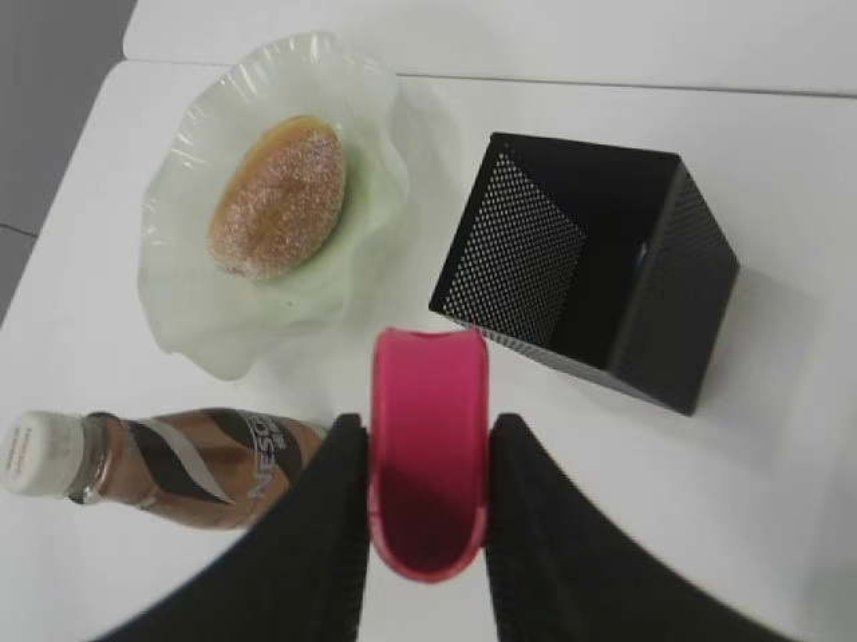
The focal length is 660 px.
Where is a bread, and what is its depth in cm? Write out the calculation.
Pixel: (281, 203)
Edge pixels: (240, 274), (328, 126)
Apparent span = sqrt((328 - 240)^2 + (274 - 126)^2) = 172 px
Real span: about 10.8 cm
Distance = focal length * real span / apparent span = 660 * 10.8 / 172 = 41.4 cm
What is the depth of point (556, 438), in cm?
31.0
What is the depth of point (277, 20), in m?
0.527
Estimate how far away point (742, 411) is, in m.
0.270
